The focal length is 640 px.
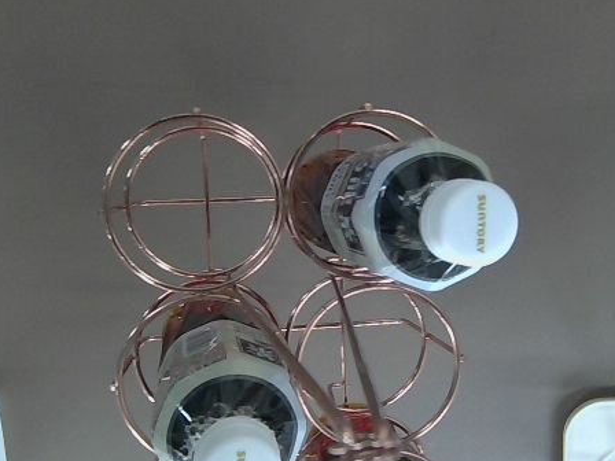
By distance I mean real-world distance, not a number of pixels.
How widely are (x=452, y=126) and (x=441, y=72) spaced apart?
4.5 centimetres

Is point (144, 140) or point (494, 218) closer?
point (494, 218)

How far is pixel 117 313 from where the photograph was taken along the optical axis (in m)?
0.557

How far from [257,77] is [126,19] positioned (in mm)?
113

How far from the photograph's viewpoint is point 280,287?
0.554 metres

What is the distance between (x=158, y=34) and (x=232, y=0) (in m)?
0.066

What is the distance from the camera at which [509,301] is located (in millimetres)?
553

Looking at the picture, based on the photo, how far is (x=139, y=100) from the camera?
0.532 m

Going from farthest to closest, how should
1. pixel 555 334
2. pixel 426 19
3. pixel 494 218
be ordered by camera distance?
pixel 555 334
pixel 426 19
pixel 494 218

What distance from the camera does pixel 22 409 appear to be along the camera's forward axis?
22.42 inches

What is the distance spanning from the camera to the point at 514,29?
0.522 meters

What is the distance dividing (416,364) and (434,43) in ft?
0.900

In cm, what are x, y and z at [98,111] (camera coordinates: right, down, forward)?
(-17.2, -9.7, 53.4)

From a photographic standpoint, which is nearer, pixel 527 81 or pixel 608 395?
pixel 527 81

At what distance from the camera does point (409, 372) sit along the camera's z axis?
0.564 metres

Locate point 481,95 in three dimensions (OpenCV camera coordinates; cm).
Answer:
(14.3, -11.1, 53.0)

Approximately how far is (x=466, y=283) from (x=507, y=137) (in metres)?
0.128

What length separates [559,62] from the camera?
52.5 cm

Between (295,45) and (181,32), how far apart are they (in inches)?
3.63

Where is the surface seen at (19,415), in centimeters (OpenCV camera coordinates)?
(-25.7, 16.5, 57.0)

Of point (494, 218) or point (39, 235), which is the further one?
point (39, 235)

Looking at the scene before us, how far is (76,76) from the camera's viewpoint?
53.0 centimetres

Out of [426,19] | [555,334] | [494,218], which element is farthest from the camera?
[555,334]
